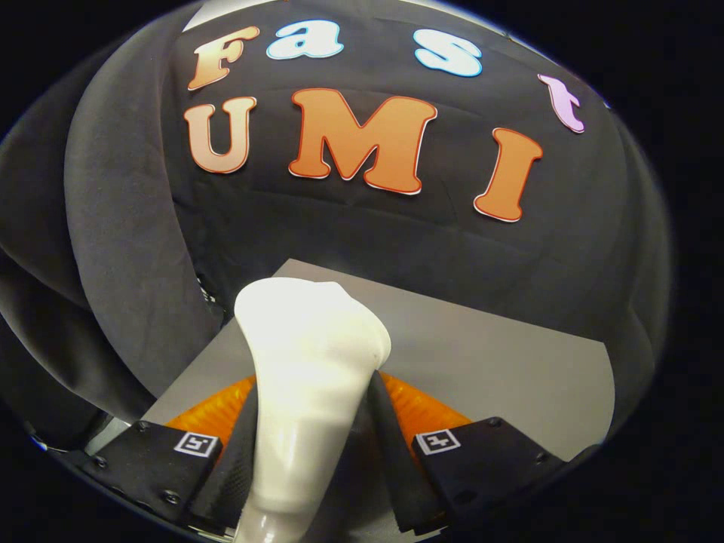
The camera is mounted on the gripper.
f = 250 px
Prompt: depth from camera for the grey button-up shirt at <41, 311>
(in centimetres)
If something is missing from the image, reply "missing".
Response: missing

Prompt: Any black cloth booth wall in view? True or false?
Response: True

